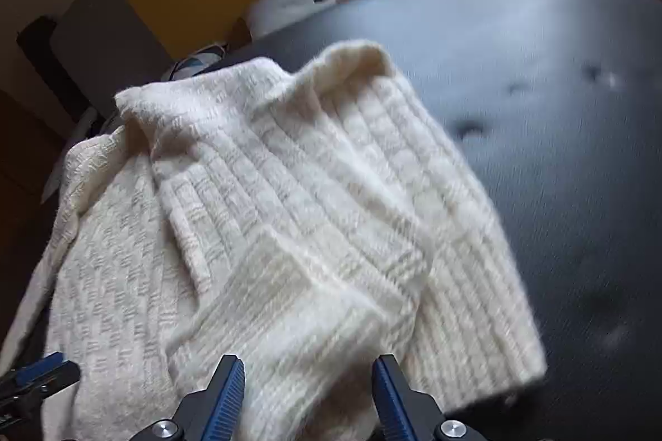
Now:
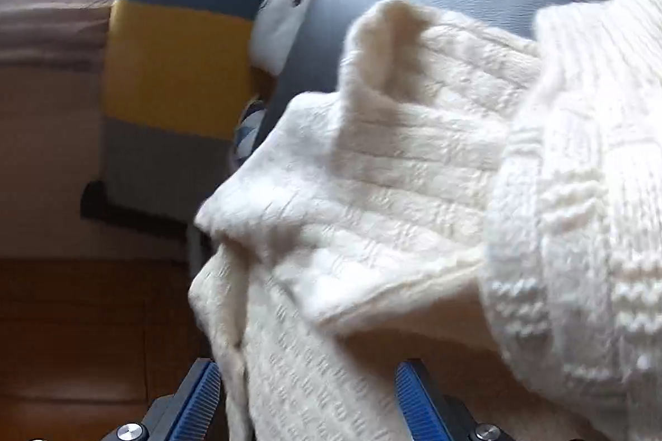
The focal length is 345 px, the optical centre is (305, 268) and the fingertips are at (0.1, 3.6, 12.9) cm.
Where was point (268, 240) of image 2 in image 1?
[165, 138]
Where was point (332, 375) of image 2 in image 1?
[152, 257]
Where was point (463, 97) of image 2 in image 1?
[366, 126]
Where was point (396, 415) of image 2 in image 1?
[189, 303]
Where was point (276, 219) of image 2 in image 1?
[183, 126]
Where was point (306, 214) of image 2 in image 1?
[206, 134]
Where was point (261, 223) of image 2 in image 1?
[168, 122]
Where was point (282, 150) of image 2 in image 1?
[222, 86]
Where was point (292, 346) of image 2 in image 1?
[131, 225]
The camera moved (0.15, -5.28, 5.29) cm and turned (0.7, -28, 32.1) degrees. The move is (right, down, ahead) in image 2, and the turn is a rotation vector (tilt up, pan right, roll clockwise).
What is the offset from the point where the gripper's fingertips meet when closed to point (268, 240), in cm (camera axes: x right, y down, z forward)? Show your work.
In image 1: (165, 138)
Lens distortion: too large to triangulate
Depth: about 29.4 cm
Right of the camera = (x - centre x) * depth / focal length = (268 - 305) * 29.4 / 345 = -3.2 cm
Down from the camera = (y - centre y) * depth / focal length = (240 - 268) * 29.4 / 345 = -2.4 cm
From the fingertips = (right, down, depth) - fingertips = (-3.2, -2.4, 29.4) - (0.1, 3.6, 12.9) = (-3.3, -6.0, 16.5) cm
Would the fingertips close on that exact spot? no
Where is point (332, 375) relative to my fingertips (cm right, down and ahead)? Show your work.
In image 1: (152, 257)
Lens distortion: small
Without the rotation = (152, 257) rotated by (-0.7, 28, -32.1) degrees = (339, 294)
Parallax in y = 294 - 375 = -81 px
Pixels from centre = 294 - 268 = 26 px
Depth = (focal length * move down - pixels from centre * move ahead) / parallax = (345 * (-5.28) - 26 * 5.29) / (-81) = (-1821.6 - 137.54) / (-81) = -1959.14 / (-81) = 24.2 cm
Right of the camera: about 2.0 cm
Down from the camera: about 7.8 cm
From the fingertips = (right, down, depth) - fingertips = (2.0, 7.8, 24.2) - (0.1, 3.6, 12.9) = (1.9, 4.2, 11.3) cm
Would the fingertips close on that exact spot? no
